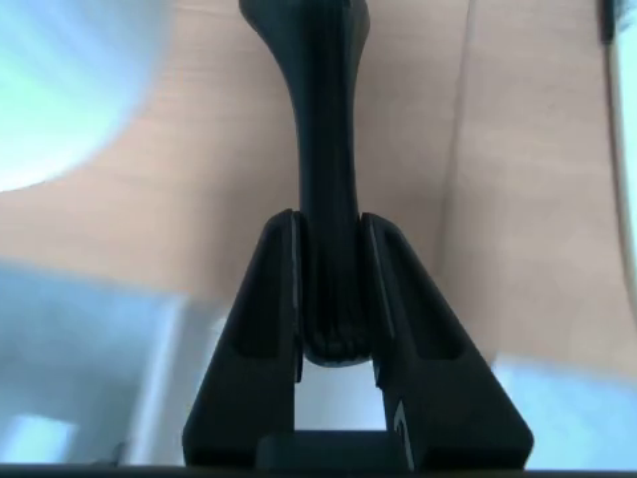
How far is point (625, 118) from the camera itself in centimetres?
17.9

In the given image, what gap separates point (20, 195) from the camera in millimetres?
206

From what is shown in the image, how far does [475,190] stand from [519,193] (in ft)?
0.06

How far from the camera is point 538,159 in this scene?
190 mm

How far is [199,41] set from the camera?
0.23 m

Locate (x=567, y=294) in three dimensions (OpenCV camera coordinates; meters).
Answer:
(0.100, 0.022, 0.179)

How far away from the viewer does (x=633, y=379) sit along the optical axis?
7.05 inches

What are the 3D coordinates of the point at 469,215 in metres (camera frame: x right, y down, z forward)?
(0.066, -0.010, 0.193)

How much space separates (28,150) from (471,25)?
0.22 m

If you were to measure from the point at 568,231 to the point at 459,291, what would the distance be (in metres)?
0.05

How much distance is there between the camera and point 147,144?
21.2 centimetres

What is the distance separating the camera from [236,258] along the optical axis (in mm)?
195

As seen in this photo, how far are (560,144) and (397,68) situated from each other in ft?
0.26

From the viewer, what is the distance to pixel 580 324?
179 mm

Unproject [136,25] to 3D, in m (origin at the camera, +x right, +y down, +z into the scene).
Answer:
(-0.089, -0.104, 0.207)

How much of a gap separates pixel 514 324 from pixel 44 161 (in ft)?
0.74

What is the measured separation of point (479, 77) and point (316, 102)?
105 mm

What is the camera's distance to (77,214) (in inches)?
8.02
